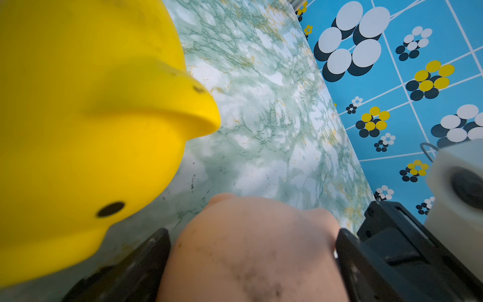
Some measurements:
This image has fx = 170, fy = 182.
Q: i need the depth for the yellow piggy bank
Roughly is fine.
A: Somewhere near 2 inches.
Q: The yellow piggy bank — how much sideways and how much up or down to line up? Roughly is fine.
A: Adjust 2 inches left and 3 inches up.
